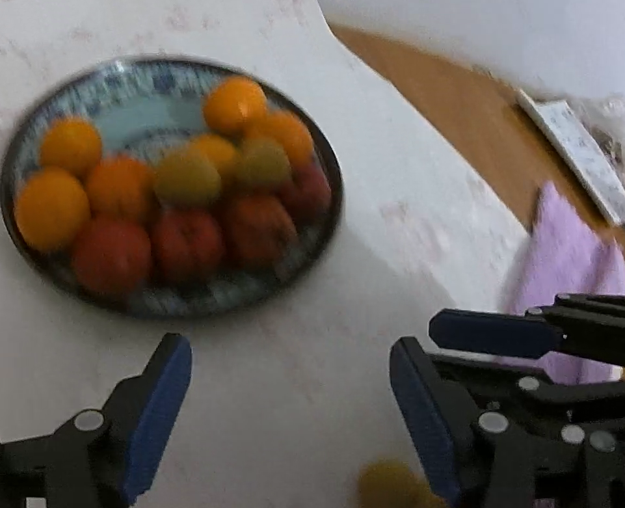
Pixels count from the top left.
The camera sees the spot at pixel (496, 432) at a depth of 0.07 meters.
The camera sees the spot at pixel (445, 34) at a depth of 0.40 meters.
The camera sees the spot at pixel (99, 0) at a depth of 0.27 meters.
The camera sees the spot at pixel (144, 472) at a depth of 0.07 meters.
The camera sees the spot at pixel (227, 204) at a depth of 0.16 meters.
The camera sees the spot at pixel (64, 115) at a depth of 0.18 meters.
